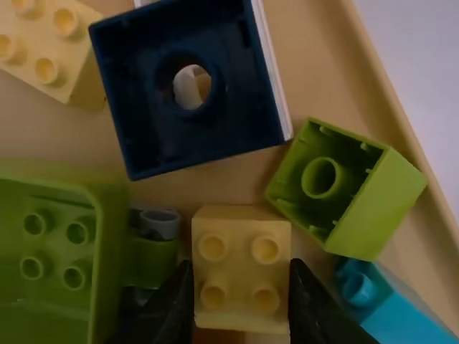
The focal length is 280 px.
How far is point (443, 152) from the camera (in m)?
0.099
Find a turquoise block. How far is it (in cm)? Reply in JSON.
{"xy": [402, 307], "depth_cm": 7.5}
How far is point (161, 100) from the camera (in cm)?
6.3
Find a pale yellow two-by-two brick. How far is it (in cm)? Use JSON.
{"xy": [241, 269], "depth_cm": 8.9}
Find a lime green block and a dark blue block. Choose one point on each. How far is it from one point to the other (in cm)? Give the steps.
Lime green block: at (381, 208), depth ≈ 8.1 cm
Dark blue block: at (133, 108), depth ≈ 6.6 cm
Difference across the image ≈ 7.1 cm
Depth difference = 8.1 - 6.6 = 1.5 cm
Distance = sqrt(difference across the image^2 + depth difference^2) = sqrt(7.1^2 + 1.5^2) = 7.3 cm
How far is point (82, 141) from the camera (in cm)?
11.9
